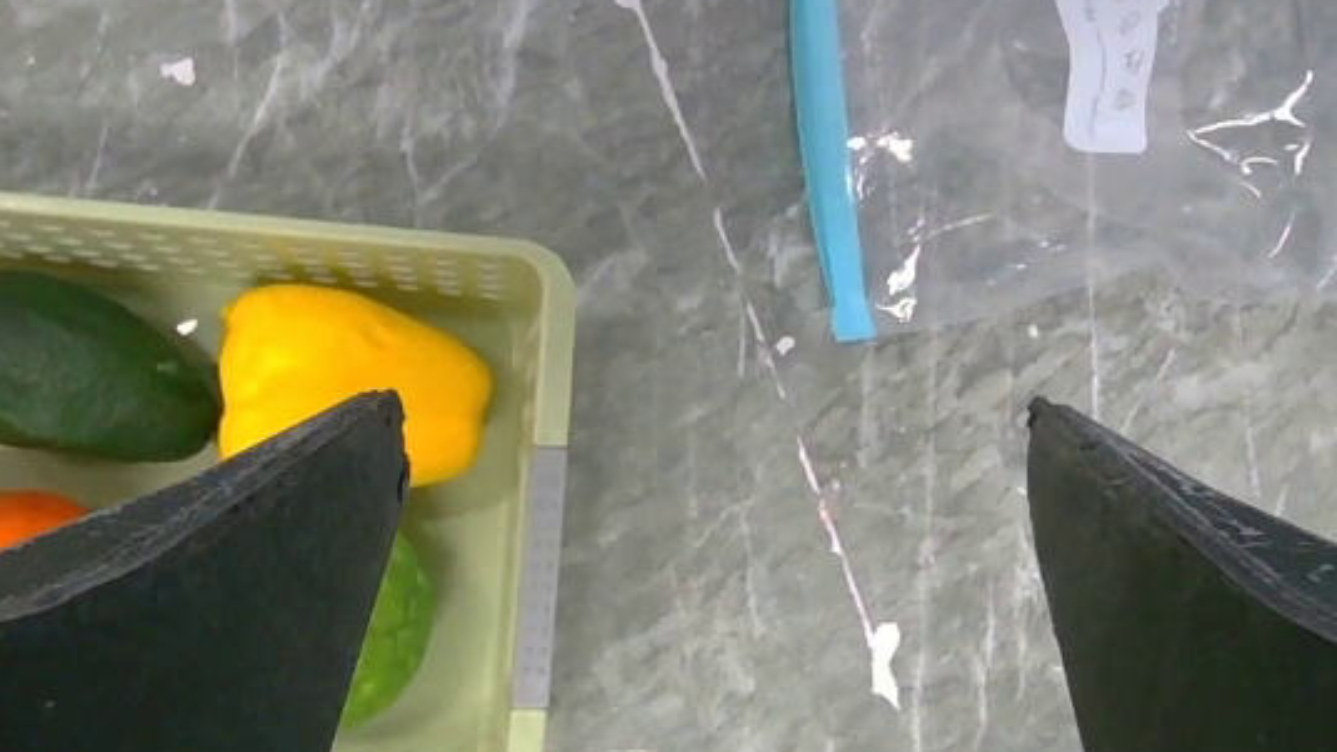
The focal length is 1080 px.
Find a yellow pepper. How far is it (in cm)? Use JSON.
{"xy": [318, 348], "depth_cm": 34.0}
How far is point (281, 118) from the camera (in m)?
0.419
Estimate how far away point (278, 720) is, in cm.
11.1
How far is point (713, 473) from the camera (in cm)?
43.2
